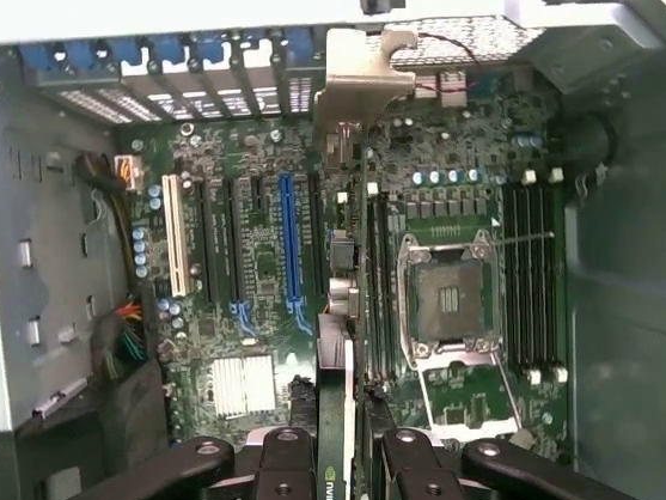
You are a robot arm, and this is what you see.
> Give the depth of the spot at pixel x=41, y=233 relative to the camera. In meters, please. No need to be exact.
0.24 m
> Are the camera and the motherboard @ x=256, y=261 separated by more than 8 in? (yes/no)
yes
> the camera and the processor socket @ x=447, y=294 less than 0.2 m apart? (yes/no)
no
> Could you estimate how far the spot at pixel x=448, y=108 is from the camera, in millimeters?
347 mm
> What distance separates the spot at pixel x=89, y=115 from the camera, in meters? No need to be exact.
0.29 m
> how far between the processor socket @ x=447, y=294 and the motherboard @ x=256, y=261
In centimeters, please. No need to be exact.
14 cm
